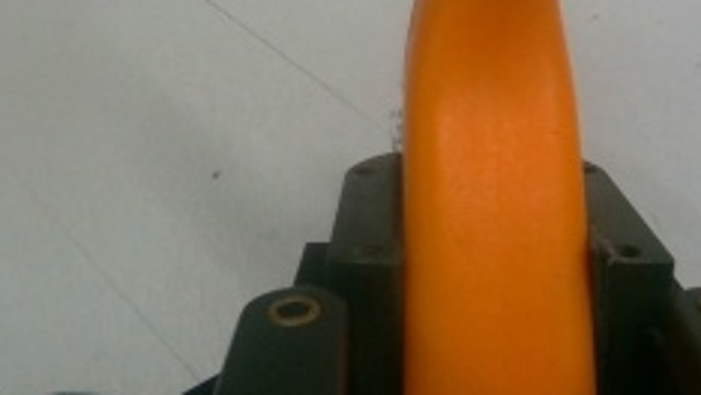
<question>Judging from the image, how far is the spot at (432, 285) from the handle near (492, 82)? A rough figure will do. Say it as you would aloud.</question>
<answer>Three centimetres.</answer>
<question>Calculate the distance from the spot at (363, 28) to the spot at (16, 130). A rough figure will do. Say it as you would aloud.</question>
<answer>Thirteen centimetres.</answer>
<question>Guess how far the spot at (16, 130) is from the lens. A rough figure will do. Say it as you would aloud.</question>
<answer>Twenty-four centimetres.</answer>
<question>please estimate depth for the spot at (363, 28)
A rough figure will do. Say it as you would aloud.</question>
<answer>Twenty-three centimetres.</answer>
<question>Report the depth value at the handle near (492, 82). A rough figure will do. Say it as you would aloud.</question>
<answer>Eight centimetres.</answer>
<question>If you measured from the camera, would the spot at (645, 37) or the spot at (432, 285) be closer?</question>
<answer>The spot at (432, 285).</answer>
